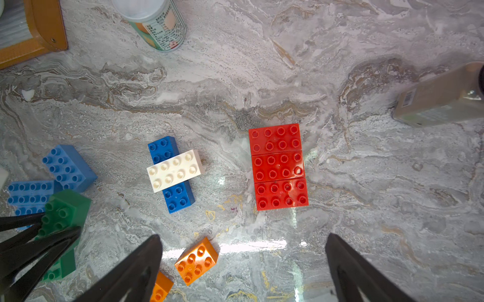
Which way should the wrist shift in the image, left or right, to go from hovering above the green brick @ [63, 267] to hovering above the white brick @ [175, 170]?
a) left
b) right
b
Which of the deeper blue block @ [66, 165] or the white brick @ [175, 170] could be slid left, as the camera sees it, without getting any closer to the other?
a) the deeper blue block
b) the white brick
a
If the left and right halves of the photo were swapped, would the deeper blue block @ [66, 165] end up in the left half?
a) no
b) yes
a
